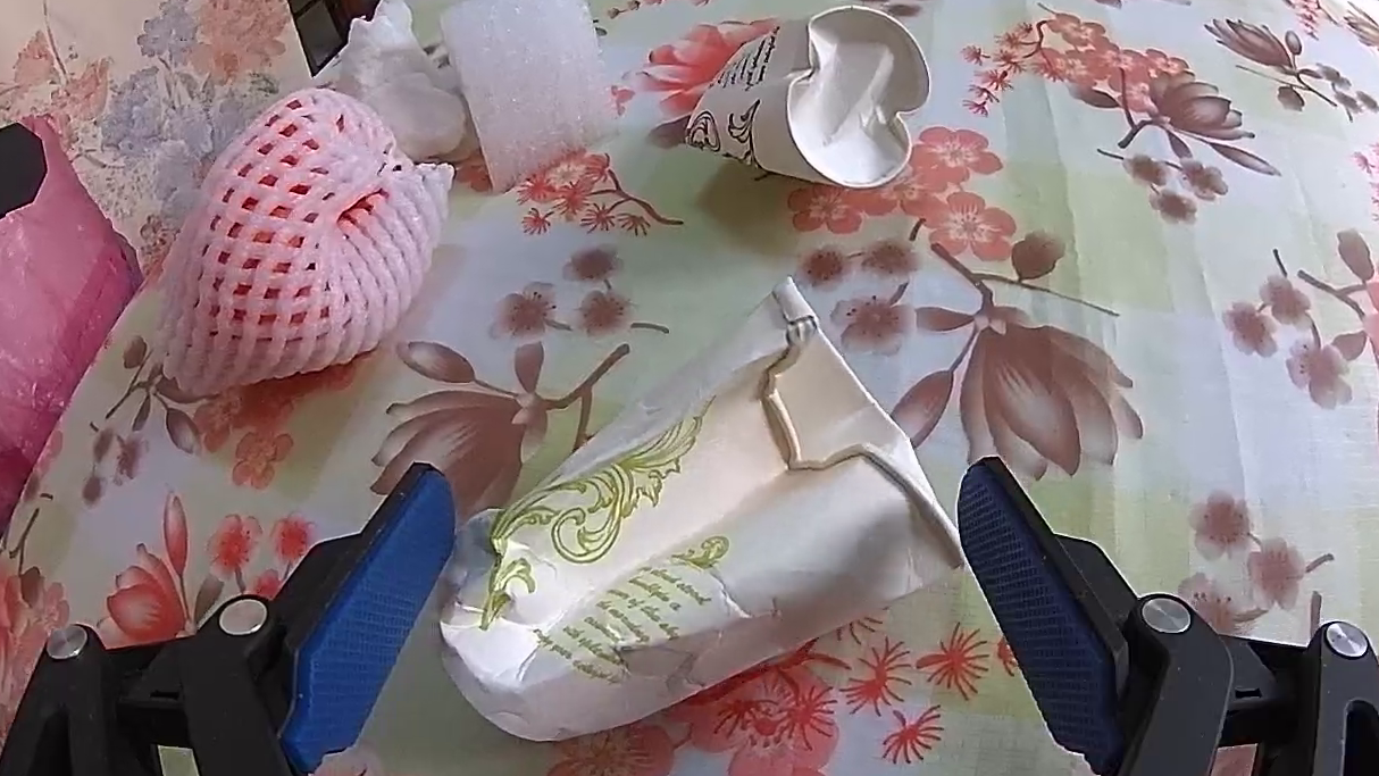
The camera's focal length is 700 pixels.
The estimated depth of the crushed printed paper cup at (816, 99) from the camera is 18 cm.
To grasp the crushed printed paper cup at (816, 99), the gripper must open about 5 cm.
